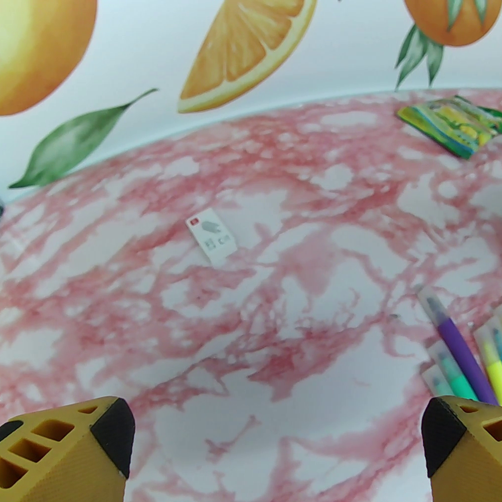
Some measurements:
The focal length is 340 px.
To swap the yellow pen located at [493, 365] and the small white card located at [212, 235], which way should someone at the camera slide the yellow pen located at [493, 365], left or right? Left
To hide the yellow pen located at [493, 365], which half of the photo should you cover, the left or right? Right
Tracing a straight line with your finger from the green snack packet located at [462, 126] toward the small white card located at [212, 235], do you move right or left? Left
If the green pen located at [440, 354] were slid sideways to the farther side edge of the photo, which edge would it reach, left or right? Left
If they were matching objects, which would take up more pixels in this wrist-camera shot, the yellow pen located at [493, 365] or the green snack packet located at [462, 126]? The yellow pen
In a y-up frame laid over the photo, is the y component of the offset vector from the yellow pen located at [493, 365] toward the small white card located at [212, 235] positive or negative? Positive
